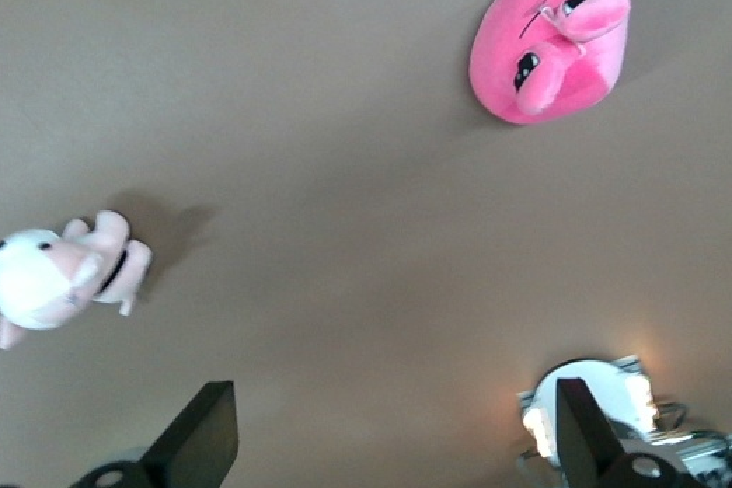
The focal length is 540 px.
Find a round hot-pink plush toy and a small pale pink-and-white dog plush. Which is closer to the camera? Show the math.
Round hot-pink plush toy: pixel (549, 46), depth ≈ 47.2 cm
Small pale pink-and-white dog plush: pixel (46, 275), depth ≈ 59.4 cm
Compare the depths: 47.2 < 59.4
Closer to the camera: round hot-pink plush toy
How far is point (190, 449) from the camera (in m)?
0.119
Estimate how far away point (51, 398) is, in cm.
86.0
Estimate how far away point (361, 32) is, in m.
0.647
